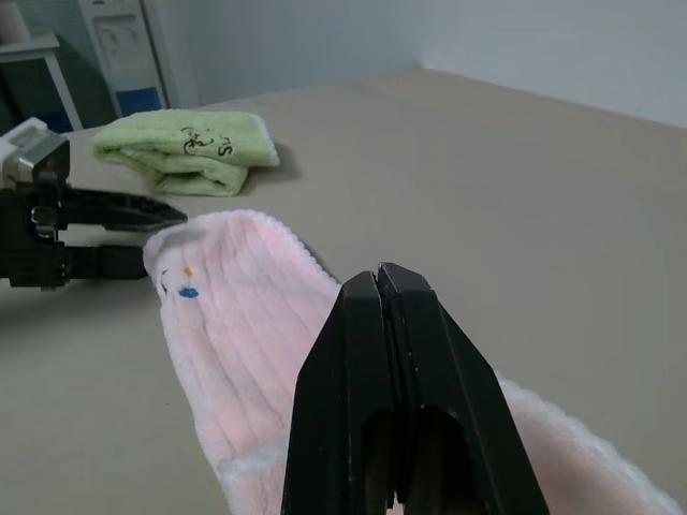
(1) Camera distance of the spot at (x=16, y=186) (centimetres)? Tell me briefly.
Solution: I'd estimate 25 centimetres.
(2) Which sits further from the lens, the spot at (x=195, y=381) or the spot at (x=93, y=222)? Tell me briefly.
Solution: The spot at (x=93, y=222).
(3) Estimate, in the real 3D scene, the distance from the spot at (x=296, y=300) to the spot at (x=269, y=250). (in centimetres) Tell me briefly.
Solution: I'd say 6 centimetres.
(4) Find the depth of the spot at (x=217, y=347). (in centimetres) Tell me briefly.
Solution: About 23 centimetres from the camera.
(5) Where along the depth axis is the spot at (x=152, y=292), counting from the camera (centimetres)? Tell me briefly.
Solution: Looks like 29 centimetres.
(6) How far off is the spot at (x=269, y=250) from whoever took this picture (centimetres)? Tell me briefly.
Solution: 31 centimetres or so.
